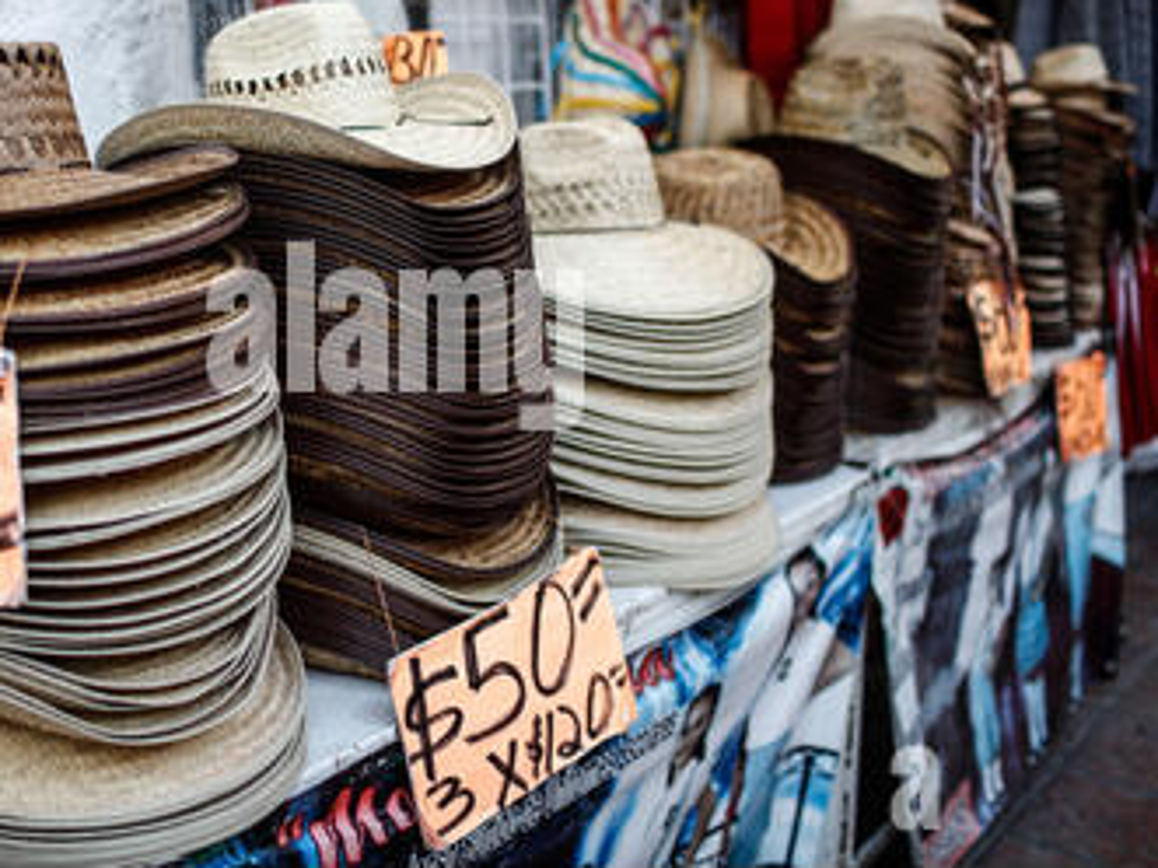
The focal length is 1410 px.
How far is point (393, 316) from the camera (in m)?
1.095
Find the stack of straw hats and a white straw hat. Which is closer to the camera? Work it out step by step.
Stack of straw hats: pixel (89, 470), depth ~ 87.9 cm
White straw hat: pixel (323, 99), depth ~ 112.5 cm
Compare the depths: 87.9 < 112.5
Closer to the camera: stack of straw hats
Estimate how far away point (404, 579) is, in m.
1.128
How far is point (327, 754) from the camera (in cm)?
106.7
